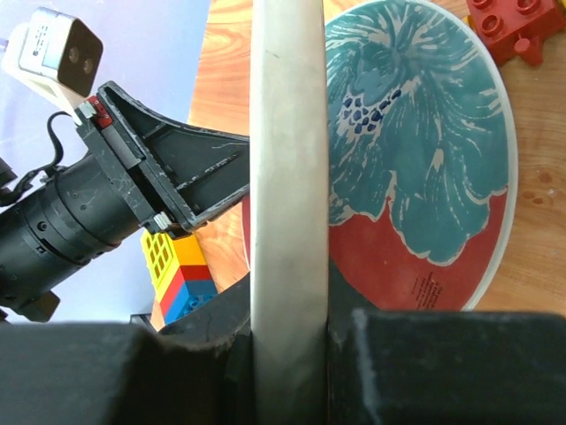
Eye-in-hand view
Query: What's the 3D distance the spot at x=144, y=149 to the spot at x=442, y=84?
A: 17 centimeters
B: 8 centimeters
C: 37 centimeters
Result: A
Query: What's the 3D distance the spot at x=169, y=135 to the spot at x=11, y=163?
A: 56 centimeters
B: 32 centimeters
Result: B
Query: What's the 3D distance the spot at x=103, y=289 to the spot at x=79, y=192?
A: 36 centimeters
B: 110 centimeters
C: 63 centimeters
D: 192 centimeters
Result: A
Query: Do you think the spot at x=424, y=52 or the spot at x=144, y=149 is closer to the camera?
A: the spot at x=144, y=149
B: the spot at x=424, y=52
Result: B
Query: Which is farther away in this picture, the spot at x=169, y=135 or the spot at x=11, y=163?
A: the spot at x=169, y=135
B: the spot at x=11, y=163
Result: B
Query: What's the camera's distance to the spot at x=79, y=192?
A: 14 centimeters
B: 24 centimeters
Result: B
Query: Please report the distance between the lens and the spot at x=103, y=289.
A: 31 centimeters
B: 55 centimeters
C: 18 centimeters
D: 96 centimeters
Result: B
Query: Report the depth value at the spot at x=442, y=84.
A: 18 centimeters
B: 39 centimeters
C: 9 centimeters
Result: A
